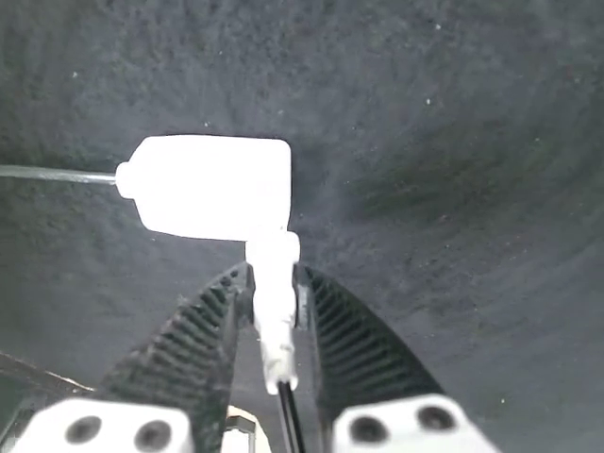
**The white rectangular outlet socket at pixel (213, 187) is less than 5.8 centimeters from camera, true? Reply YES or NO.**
NO.

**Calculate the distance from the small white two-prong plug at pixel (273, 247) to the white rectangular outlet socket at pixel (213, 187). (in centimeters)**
approx 2.8 centimeters

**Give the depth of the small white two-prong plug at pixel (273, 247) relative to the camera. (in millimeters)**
Roughly 133 millimeters from the viewpoint.

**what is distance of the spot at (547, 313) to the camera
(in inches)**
It's roughly 6.5 inches from the lens.

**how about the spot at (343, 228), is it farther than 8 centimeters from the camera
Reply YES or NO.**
YES.

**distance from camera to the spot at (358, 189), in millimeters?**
It's about 142 millimeters away.

